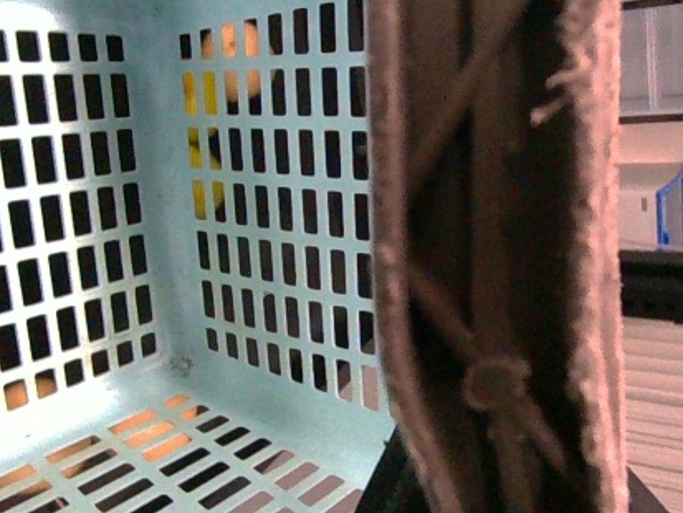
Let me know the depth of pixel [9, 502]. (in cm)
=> It's roughly 30.2 centimeters from the lens.
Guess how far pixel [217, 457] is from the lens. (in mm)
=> About 325 millimeters.
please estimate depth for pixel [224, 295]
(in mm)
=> Pixel [224, 295] sits about 351 millimeters away.
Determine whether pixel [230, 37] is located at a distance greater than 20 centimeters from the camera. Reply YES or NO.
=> YES.
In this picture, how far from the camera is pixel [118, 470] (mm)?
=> Estimated at 318 millimeters.
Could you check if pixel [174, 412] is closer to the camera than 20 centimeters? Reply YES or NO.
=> NO.
